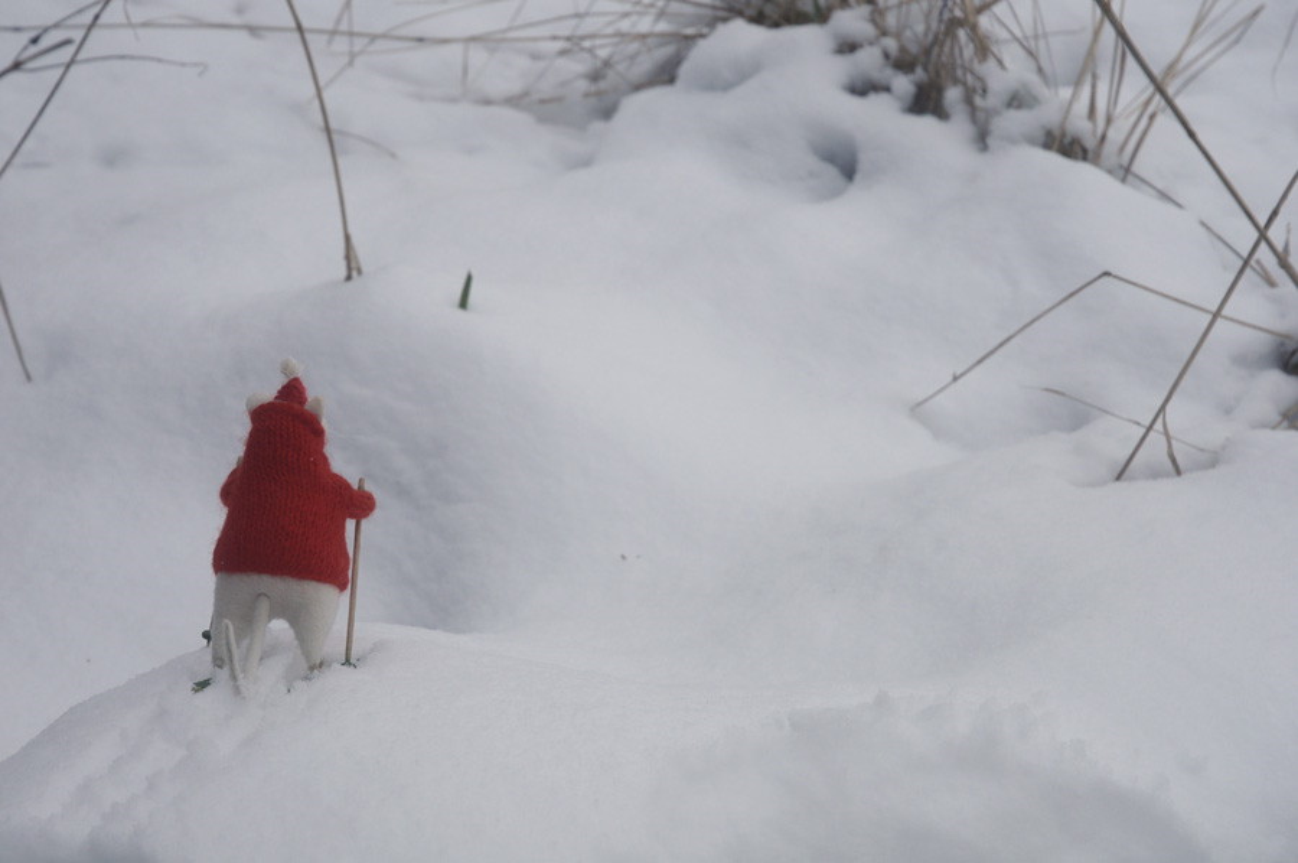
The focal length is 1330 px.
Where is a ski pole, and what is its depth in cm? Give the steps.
Position in the image: (354, 582)
Edges: (348, 664), (362, 476)
Size in pixels = √((362 - 348)² + (664 - 476)²) = 189 px
Actual size ≈ 7.8 cm
Distance from the camera = focal length × actual size / size in pixels = 1330 × 7.8 / 189 = 54.9 cm
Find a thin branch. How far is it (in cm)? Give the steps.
Position in the image: (1072, 296)
Edges: (910, 406), (1288, 334)
Size in pixels = √((1288 - 910)² + (406 - 334)²) = 385 px
Actual size ≈ 22.1 cm
Distance from the camera = focal length × actual size / size in pixels = 1330 × 22.1 / 385 = 76.3 cm
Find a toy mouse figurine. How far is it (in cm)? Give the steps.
Position in the image: (281, 533)
Edges: (241, 689), (299, 368)
Size in pixels = √((299 - 241)² + (689 - 368)²) = 326 px
Actual size ≈ 13.2 cm
Distance from the camera = focal length × actual size / size in pixels = 1330 × 13.2 / 326 = 53.9 cm
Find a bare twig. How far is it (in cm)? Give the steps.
Position in the image: (127, 61)
Edges: (23, 67), (206, 64)
Size in pixels = √((206 - 23)² + (67 - 64)²) = 183 px
Actual size ≈ 13.5 cm
Distance from the camera = focal length × actual size / size in pixels = 1330 × 13.5 / 183 = 98.1 cm
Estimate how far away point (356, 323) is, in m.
0.768
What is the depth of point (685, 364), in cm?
81.8
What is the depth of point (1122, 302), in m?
0.839
